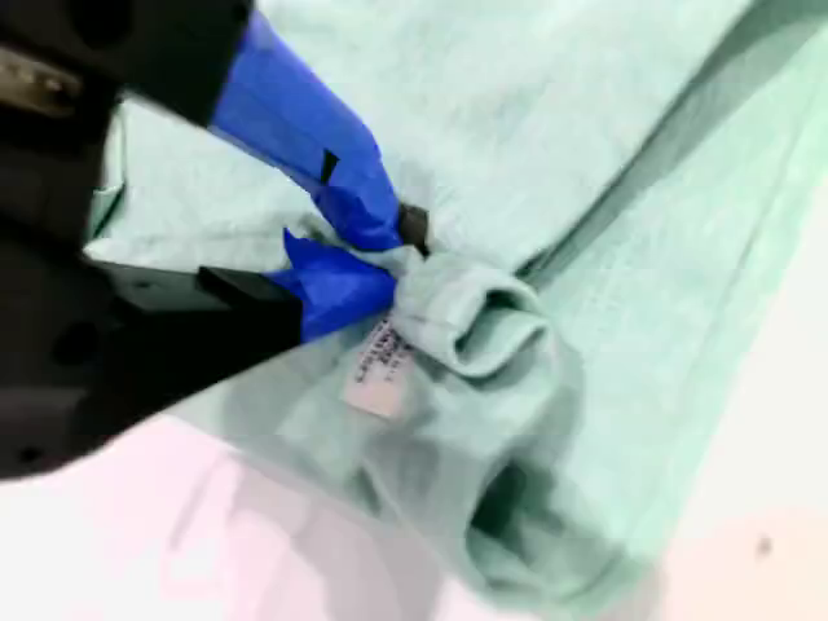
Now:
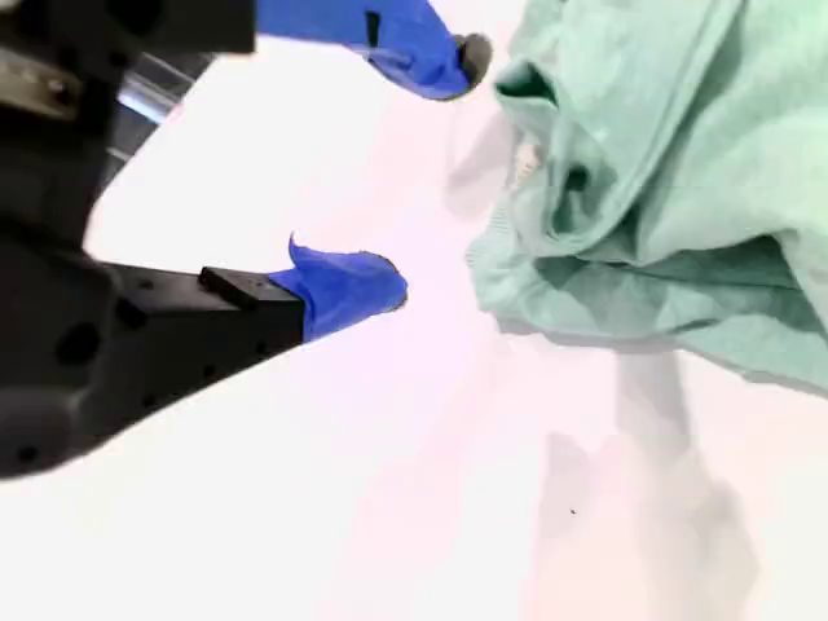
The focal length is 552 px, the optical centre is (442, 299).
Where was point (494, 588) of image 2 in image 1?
out of view
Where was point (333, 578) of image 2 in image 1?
out of view
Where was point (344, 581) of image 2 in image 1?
out of view
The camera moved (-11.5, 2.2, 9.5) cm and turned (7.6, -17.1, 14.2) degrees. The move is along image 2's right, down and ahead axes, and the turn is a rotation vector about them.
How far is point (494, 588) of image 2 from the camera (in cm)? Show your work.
Match in image 1: out of view, so can't triangulate
Estimated depth: about 16.3 cm
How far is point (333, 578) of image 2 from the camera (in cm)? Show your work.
Match in image 1: out of view, so can't triangulate
Estimated depth: about 21.7 cm
